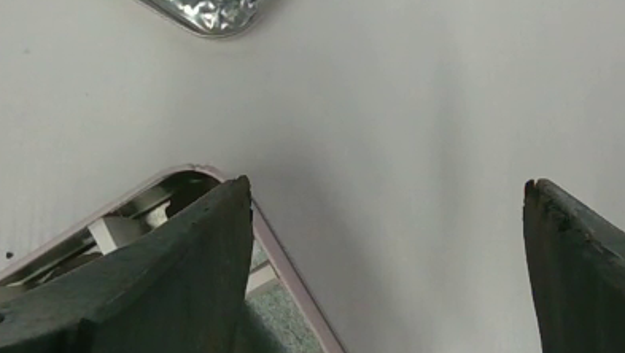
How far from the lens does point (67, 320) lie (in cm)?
8.0

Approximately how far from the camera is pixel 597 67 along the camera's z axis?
0.295m

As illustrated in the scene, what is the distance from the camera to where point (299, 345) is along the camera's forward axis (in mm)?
288

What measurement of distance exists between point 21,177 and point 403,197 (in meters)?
0.158

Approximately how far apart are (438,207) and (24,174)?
0.172 meters

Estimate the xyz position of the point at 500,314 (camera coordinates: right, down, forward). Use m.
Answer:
(0.079, 0.057, 0.286)

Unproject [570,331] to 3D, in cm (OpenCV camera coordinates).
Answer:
(4.1, 2.5, 10.8)

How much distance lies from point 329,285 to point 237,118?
8.0cm

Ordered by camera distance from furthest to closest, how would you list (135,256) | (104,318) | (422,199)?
(422,199) → (135,256) → (104,318)

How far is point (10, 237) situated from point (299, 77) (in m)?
0.134

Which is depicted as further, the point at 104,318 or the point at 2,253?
the point at 2,253

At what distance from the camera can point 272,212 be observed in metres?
0.294

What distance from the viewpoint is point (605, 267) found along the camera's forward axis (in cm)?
9.2

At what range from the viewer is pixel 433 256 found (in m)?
0.289

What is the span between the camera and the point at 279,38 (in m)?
0.301

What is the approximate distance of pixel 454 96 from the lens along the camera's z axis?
0.296 metres

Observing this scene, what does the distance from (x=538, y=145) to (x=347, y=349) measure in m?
0.118

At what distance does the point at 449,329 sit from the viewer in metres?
0.286

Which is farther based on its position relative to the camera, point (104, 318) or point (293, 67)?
point (293, 67)

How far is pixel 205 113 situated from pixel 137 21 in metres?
0.051

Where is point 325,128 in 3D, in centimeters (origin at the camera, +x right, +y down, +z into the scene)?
(0.6, -2.1, 29.6)

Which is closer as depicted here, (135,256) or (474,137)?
(135,256)

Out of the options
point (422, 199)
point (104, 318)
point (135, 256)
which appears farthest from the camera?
point (422, 199)
